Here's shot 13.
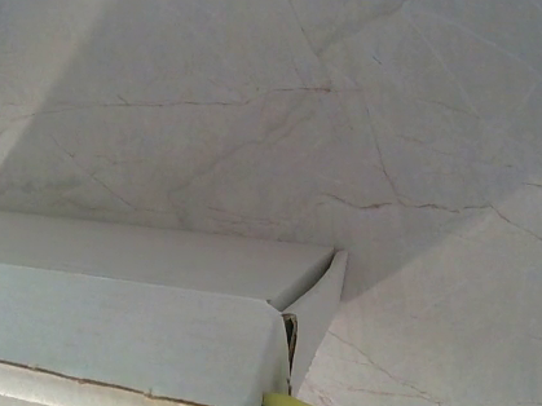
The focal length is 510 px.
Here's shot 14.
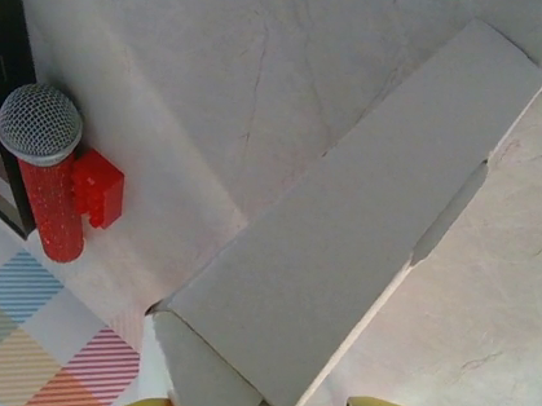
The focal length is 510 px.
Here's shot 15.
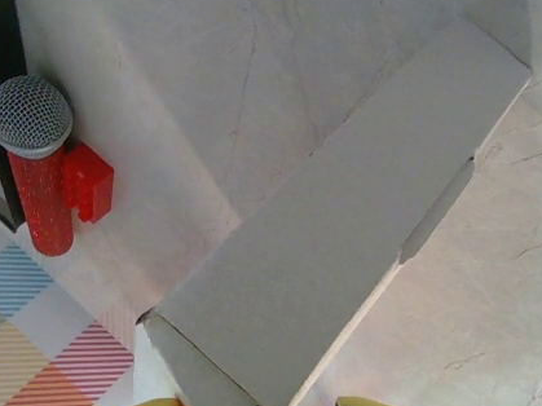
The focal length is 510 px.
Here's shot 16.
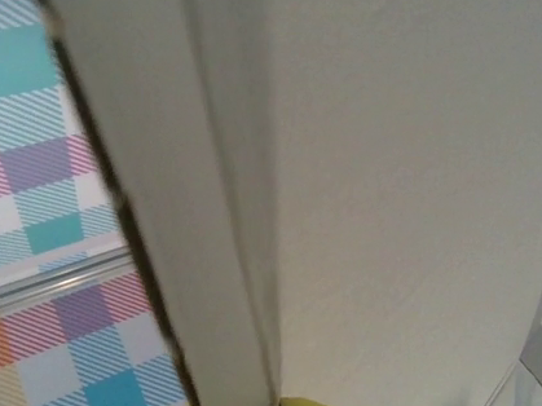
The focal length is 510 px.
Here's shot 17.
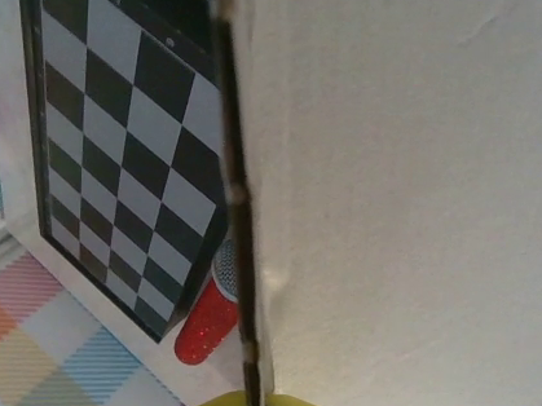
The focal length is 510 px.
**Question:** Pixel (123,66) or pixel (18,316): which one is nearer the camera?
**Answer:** pixel (123,66)

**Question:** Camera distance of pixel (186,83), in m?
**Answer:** 0.277

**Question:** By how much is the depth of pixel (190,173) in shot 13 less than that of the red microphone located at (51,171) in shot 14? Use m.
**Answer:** 0.107

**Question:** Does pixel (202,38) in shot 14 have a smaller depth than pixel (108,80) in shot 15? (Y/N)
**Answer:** Y

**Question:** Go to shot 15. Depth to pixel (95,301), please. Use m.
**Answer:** 0.634

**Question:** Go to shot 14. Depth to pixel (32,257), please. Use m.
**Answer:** 0.761

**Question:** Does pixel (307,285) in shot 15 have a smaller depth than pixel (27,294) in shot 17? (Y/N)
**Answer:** Y

